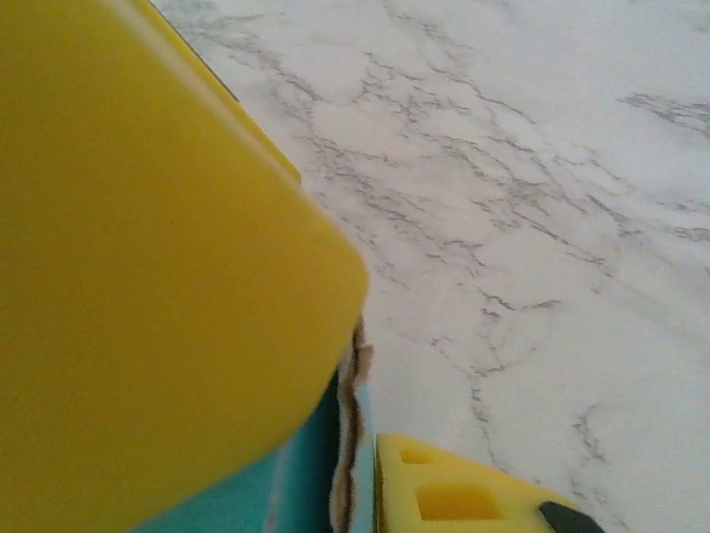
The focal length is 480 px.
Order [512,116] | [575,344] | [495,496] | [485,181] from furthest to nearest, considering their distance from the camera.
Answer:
[512,116] → [485,181] → [575,344] → [495,496]

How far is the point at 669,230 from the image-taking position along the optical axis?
0.195 m

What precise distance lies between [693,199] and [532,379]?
0.378 ft

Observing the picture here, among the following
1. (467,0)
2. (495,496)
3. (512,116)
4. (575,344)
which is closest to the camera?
(495,496)

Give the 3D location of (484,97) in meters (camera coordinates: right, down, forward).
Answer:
(0.072, -0.094, 0.265)

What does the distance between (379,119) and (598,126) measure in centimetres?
11.3

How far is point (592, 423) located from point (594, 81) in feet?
0.638

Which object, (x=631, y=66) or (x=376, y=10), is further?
(x=376, y=10)

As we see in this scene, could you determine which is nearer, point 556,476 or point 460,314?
point 556,476

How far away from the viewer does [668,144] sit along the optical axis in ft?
0.738

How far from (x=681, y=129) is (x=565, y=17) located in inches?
4.72

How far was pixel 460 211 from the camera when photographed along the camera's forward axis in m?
0.217

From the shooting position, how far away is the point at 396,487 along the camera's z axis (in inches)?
2.68

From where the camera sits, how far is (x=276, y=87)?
29.8cm

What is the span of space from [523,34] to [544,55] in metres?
0.027

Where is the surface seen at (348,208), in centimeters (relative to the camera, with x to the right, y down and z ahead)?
(-0.3, -2.7, 22.7)

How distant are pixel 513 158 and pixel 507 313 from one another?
3.51 inches

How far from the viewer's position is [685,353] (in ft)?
0.538

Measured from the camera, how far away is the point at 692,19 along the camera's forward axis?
283mm

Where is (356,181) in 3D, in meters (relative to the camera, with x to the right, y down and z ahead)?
(0.001, -0.042, 0.237)

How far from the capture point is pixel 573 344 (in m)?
0.171

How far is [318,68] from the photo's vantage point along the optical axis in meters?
0.305

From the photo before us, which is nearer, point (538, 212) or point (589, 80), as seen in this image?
point (538, 212)
